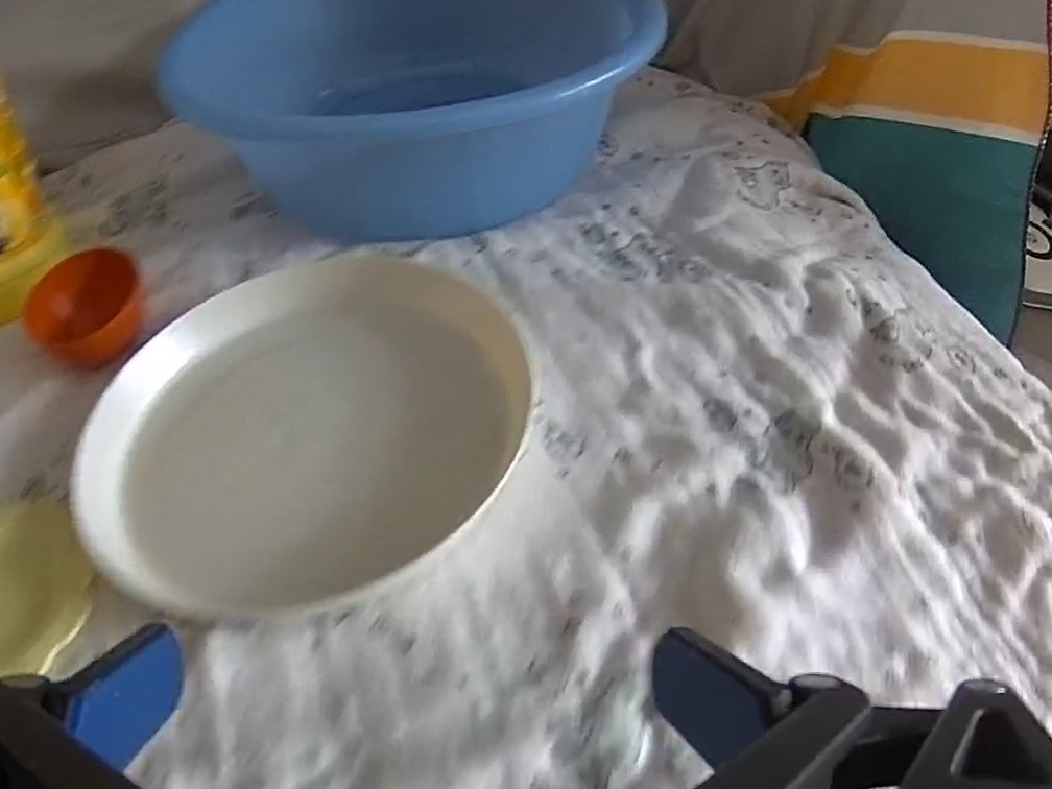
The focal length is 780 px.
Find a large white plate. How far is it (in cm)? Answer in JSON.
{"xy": [325, 420], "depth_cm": 31.7}
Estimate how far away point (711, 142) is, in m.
0.410
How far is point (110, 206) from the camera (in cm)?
45.6
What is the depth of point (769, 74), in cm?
48.0
